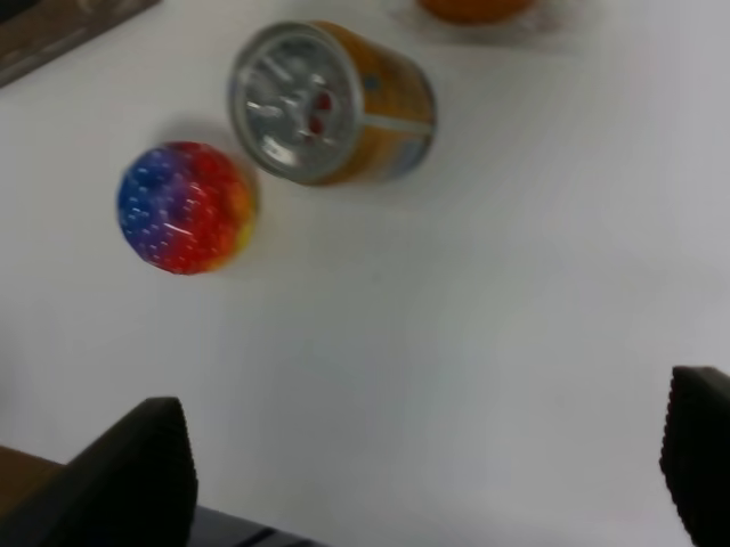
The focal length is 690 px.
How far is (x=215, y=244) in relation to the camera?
344mm

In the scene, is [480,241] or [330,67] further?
[480,241]

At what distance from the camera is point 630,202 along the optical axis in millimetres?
319

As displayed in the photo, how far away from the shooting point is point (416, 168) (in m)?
0.351

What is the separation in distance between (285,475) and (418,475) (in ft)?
0.255

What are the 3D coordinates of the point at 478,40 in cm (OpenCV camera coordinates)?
(5.3, -11.3, 33.6)

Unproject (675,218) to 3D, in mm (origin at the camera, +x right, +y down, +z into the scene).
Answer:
(137, -25, 313)

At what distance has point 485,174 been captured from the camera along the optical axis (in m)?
0.341

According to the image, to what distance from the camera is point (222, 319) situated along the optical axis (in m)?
0.399

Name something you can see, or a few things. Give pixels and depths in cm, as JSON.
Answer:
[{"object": "multicoloured ball", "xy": [184, 207], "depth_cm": 33.6}]

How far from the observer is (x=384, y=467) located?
0.370 metres

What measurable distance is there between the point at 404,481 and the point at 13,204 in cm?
30.0

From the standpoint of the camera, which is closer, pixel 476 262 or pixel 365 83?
pixel 365 83

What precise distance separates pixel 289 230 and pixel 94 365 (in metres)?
0.159

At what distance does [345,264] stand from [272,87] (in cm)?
12.2

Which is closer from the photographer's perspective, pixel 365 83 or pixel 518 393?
pixel 365 83

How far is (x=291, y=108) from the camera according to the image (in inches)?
10.62

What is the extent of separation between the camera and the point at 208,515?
1.346ft
